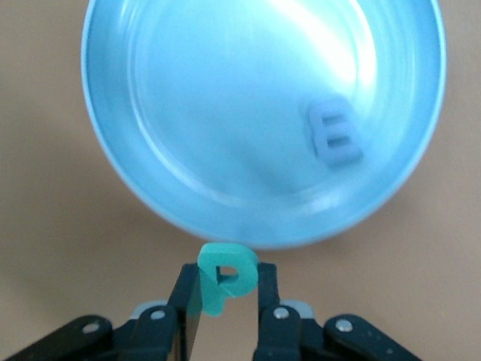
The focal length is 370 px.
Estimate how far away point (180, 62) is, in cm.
21.6
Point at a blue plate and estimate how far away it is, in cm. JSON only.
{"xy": [263, 51], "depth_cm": 20.9}
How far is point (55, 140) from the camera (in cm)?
24.7
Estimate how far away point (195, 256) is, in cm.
25.6
